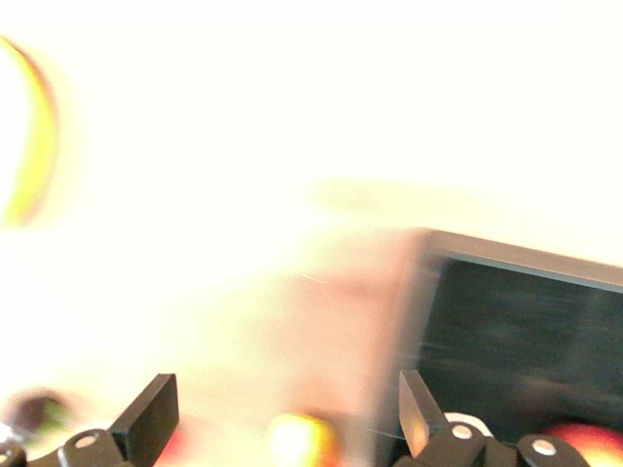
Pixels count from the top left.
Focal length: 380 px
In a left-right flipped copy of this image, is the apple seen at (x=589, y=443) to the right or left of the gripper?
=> Left
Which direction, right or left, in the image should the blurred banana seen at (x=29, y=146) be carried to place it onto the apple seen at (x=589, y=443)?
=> Right
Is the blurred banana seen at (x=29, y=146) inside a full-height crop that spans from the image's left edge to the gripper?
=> Yes
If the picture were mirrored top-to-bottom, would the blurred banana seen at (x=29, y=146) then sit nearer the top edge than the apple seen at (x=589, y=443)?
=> No
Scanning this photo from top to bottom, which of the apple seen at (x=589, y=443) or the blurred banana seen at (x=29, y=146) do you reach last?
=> The apple
